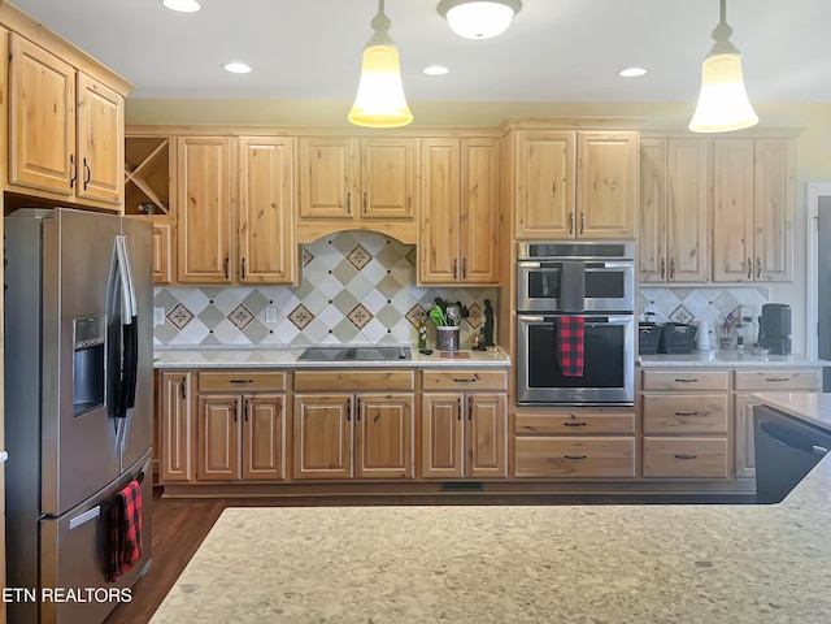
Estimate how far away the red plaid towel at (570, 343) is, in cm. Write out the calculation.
Edge pixels: (570, 316), (570, 377)
Physical size ≈ 38.3 cm
Size in the image = 377 − 316 = 61 px
Focal length ≈ 610 px
Depth = focal length × physical size / size in the image = 610 × 38.3 / 61 = 383.0 cm
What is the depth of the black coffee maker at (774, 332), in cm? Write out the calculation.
Edge pixels: (774, 303), (774, 354)
Physical size ≈ 35.0 cm
Size in the image = 354 − 303 = 51 px
Depth = focal length × physical size / size in the image = 610 × 35.0 / 51 = 418.6 cm
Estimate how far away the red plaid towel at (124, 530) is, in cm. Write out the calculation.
Edge pixels: (125, 485), (125, 573)
Physical size ≈ 34.9 cm
Size in the image = 573 − 485 = 88 px
Depth = focal length × physical size / size in the image = 610 × 34.9 / 88 = 241.9 cm
